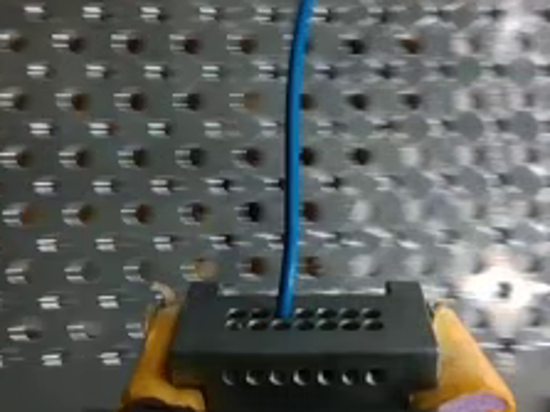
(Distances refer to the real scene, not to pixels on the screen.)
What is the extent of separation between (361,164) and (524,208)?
62 millimetres

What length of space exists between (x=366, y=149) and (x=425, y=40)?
0.147 feet

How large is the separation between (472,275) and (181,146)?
11.5 centimetres

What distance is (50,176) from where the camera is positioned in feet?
0.857

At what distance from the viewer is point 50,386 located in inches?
10.19

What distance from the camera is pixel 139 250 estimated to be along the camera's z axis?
26.2 centimetres

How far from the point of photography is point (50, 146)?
0.261 metres

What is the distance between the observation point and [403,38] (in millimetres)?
270

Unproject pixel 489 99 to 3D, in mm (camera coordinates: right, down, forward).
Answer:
(78, -39, 270)

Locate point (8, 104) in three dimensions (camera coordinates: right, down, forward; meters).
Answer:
(-0.092, -0.035, 0.261)

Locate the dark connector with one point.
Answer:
[304, 346]

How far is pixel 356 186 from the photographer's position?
267 mm

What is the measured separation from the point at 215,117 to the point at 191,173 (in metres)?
0.022

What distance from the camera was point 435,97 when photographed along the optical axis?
0.884ft

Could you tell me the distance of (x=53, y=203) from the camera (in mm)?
261
